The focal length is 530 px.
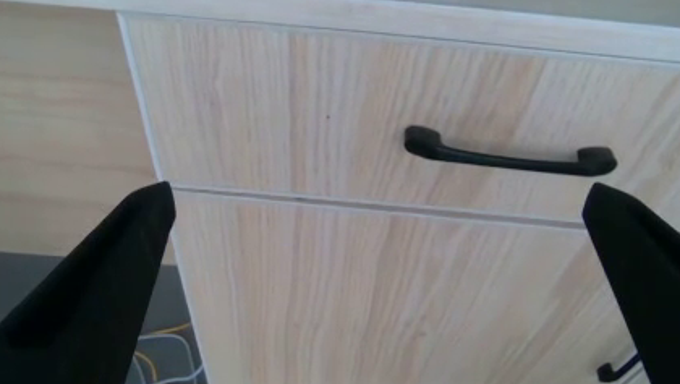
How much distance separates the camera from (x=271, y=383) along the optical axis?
583 millimetres

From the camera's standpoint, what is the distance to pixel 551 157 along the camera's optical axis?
0.319 m

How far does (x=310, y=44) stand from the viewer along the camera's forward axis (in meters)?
0.270

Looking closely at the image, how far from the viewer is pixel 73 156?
1.030 meters

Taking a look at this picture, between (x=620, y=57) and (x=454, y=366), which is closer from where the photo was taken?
(x=620, y=57)

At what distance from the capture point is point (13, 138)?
1.002 meters

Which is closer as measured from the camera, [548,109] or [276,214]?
[548,109]

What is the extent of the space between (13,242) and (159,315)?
38.5 centimetres

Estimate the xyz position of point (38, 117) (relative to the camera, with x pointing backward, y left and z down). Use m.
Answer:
(-0.964, 0.538, -0.131)

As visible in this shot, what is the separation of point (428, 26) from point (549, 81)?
0.073 meters

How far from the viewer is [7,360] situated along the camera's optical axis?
0.243 feet

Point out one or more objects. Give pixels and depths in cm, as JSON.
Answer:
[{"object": "drawer", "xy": [313, 112], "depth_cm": 30.0}]

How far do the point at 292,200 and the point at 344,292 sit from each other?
0.386ft

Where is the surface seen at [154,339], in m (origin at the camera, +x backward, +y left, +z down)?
(-1.146, 0.400, 0.319)

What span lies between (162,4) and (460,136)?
0.562 feet

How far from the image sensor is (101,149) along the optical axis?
1.016 meters

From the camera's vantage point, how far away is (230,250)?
0.401 m

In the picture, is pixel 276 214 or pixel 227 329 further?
pixel 227 329
